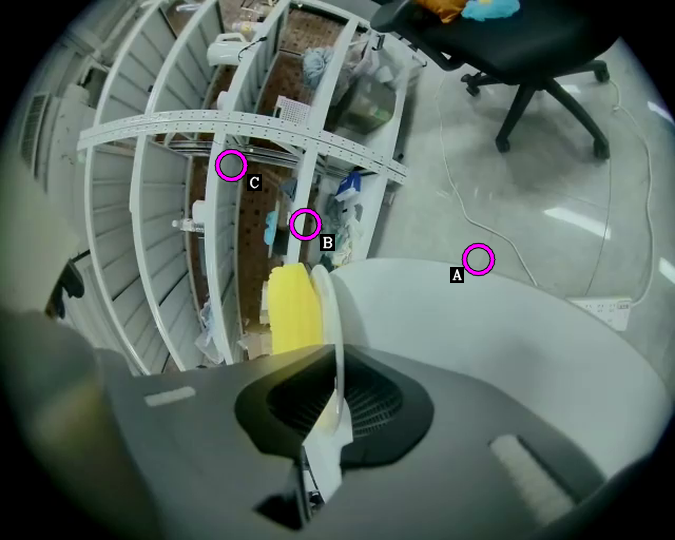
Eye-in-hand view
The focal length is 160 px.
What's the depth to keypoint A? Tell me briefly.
It's 48.8 centimetres away.
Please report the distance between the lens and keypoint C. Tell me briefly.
The depth is 71.7 centimetres.
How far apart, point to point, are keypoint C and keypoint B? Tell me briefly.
Just about 71.7 centimetres.
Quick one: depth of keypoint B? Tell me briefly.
131.6 centimetres from the camera.
